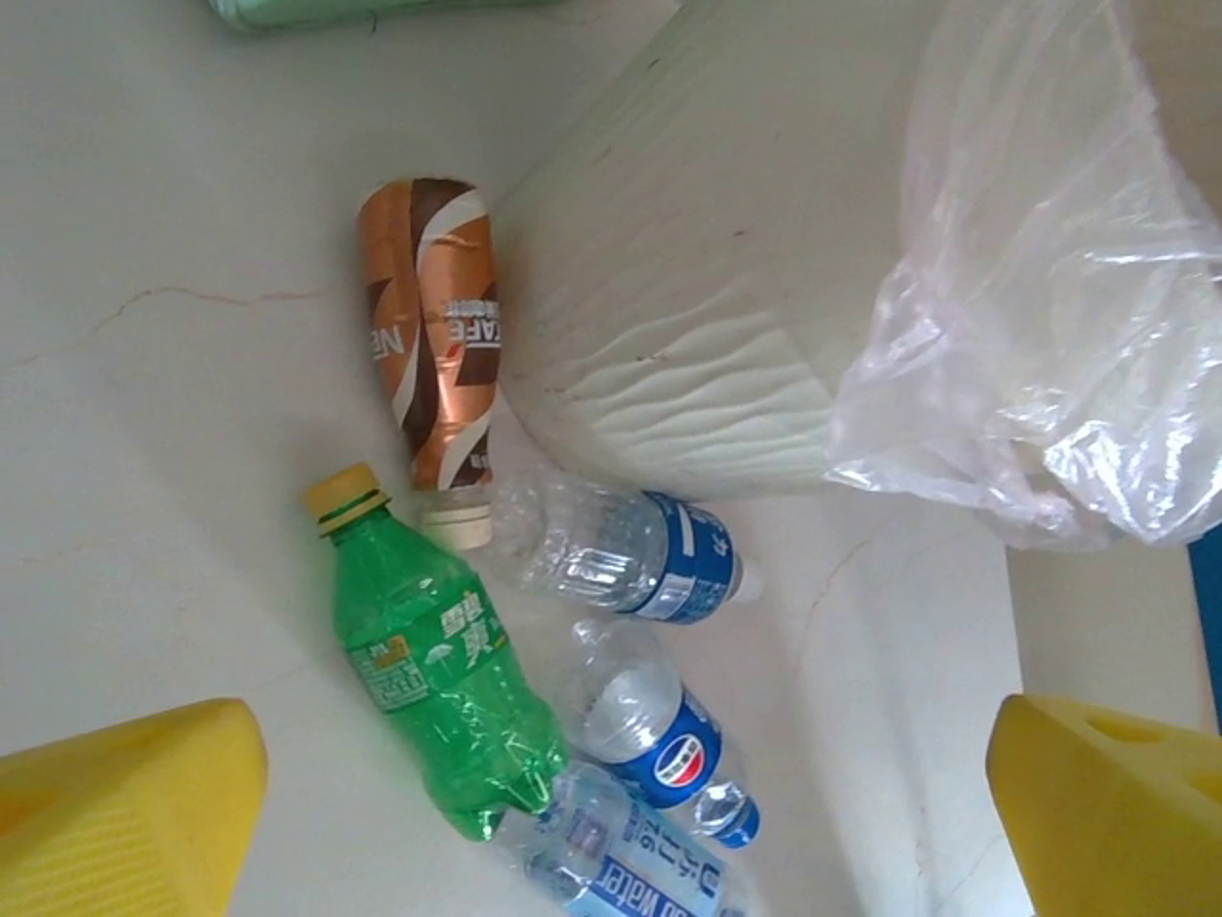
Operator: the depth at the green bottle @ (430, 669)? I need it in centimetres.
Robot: about 29.0 centimetres
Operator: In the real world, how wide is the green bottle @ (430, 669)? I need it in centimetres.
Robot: about 5.8 centimetres
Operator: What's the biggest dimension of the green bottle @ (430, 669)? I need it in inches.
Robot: about 6.1 inches
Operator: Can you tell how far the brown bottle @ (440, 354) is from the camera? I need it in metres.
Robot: about 0.323 metres
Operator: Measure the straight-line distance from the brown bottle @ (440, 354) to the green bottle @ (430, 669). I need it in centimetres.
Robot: about 13.1 centimetres
